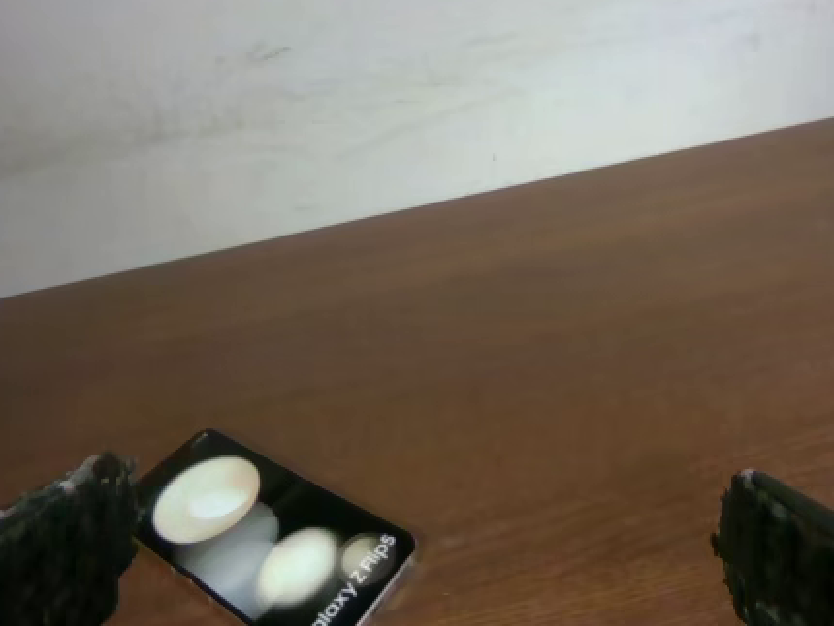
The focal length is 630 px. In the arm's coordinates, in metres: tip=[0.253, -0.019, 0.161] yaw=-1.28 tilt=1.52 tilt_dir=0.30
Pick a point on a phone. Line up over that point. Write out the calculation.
Phone: pixel (293, 557)
Going straight down, the gripper lands: below the image
Offset right in the image ≈ -0.098 m
Offset up in the image ≈ 0.122 m
Image right, in the arm's axes = (cos(yaw), sin(yaw)) = (cos(-1.28), sin(-1.28)) = (0.287, -0.958)
Image up, in the arm's axes = (-sin(yaw), cos(yaw)) = (0.958, 0.287)
Move = offset right × image right + offset up × image up = -0.098 × (0.287, -0.958) + 0.122 × (0.958, 0.287) = (0.089, 0.129) m
New position = tip + move = (0.253, -0.019) + (0.089, 0.129) = (0.342, 0.110) m
Length of the move = √(0.089² + 0.129²) = 0.157 m
Already lined up (within 0.02 m)? 0.157 ≥ 0.02, so no
